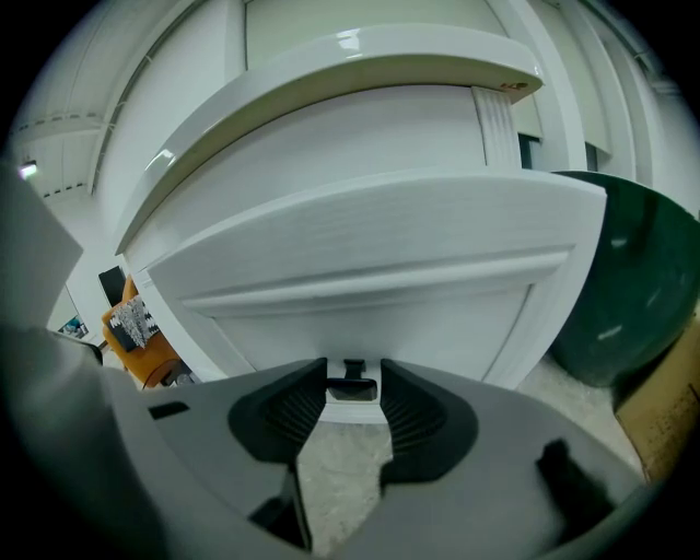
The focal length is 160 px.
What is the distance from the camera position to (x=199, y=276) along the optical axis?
3.06 inches

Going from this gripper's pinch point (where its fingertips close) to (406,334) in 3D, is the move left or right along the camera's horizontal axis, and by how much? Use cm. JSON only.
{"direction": "right", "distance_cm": 3.6}

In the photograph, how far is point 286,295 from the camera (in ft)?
0.242

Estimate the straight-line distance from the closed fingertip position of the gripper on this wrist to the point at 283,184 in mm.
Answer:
178

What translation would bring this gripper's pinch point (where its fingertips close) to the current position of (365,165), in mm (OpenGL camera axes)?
(20, 164, -34)

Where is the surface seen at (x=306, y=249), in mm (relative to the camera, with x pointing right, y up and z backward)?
(-18, 12, -62)

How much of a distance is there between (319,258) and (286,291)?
2.4 cm

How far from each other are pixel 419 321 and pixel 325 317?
4.9 cm

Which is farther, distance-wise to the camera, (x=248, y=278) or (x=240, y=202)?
(x=240, y=202)

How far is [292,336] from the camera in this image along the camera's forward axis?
96 millimetres

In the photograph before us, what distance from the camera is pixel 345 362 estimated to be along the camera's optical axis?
100 mm

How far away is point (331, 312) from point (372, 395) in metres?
0.066

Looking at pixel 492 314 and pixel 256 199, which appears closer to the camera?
pixel 492 314

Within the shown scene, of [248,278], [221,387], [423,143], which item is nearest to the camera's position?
[221,387]

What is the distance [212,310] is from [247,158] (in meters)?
0.171

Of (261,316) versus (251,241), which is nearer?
(251,241)

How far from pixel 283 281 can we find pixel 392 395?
0.086 m

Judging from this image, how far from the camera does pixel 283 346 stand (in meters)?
0.100

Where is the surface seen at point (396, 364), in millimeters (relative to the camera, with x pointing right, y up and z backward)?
(26, -50, -90)

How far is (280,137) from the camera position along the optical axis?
13.2 cm

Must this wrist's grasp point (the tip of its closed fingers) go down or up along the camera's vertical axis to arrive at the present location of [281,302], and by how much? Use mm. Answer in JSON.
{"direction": "up", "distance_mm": 42}

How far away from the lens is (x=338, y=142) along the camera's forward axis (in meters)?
0.132

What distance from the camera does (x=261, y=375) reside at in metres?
0.067

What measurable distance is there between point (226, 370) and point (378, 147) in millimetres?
245

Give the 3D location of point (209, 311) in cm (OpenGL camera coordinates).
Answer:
(-9.9, -2.1, -9.2)

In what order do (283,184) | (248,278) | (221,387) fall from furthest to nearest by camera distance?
(283,184), (248,278), (221,387)

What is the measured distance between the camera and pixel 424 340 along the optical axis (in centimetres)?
8.6
